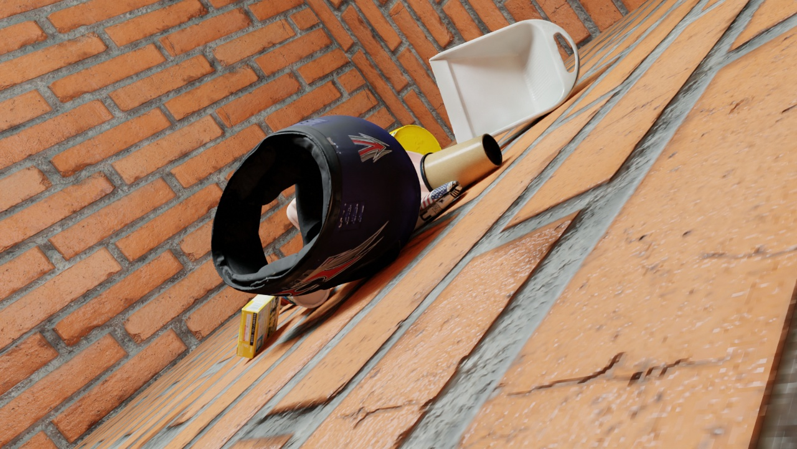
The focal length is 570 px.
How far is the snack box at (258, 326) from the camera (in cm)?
102.5
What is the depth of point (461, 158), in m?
0.96
